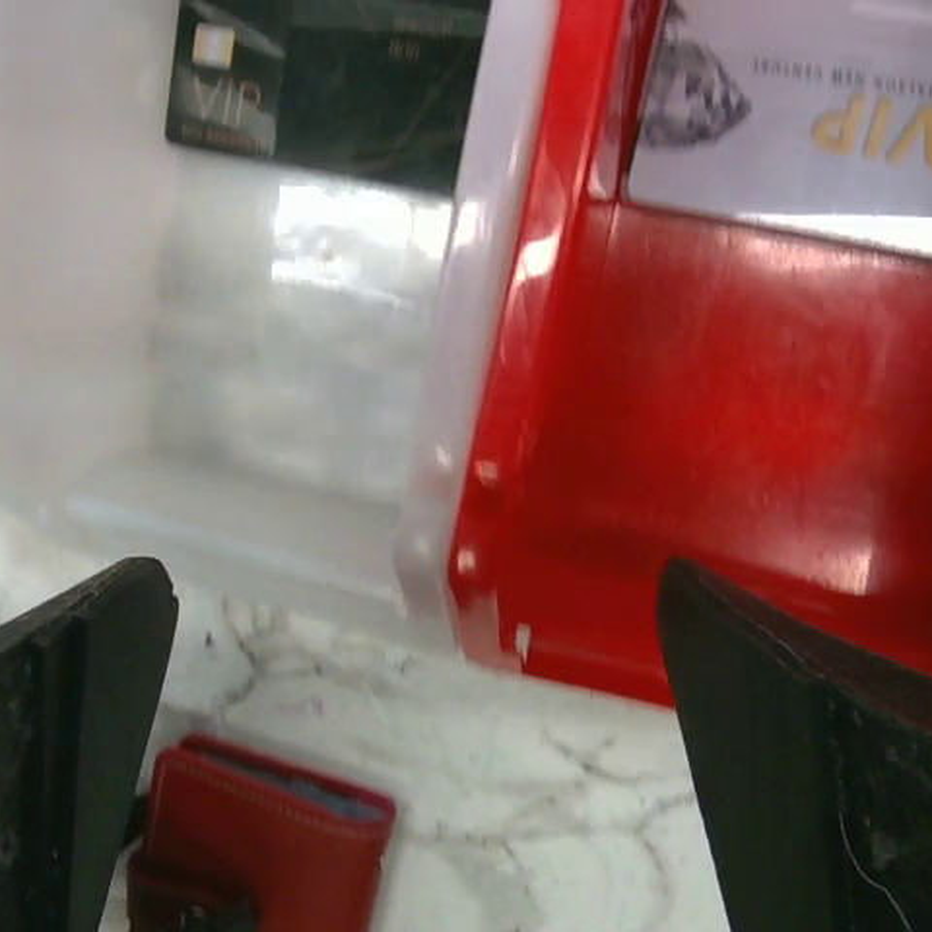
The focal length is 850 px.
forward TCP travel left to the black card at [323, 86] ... 5.3 in
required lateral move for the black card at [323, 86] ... left
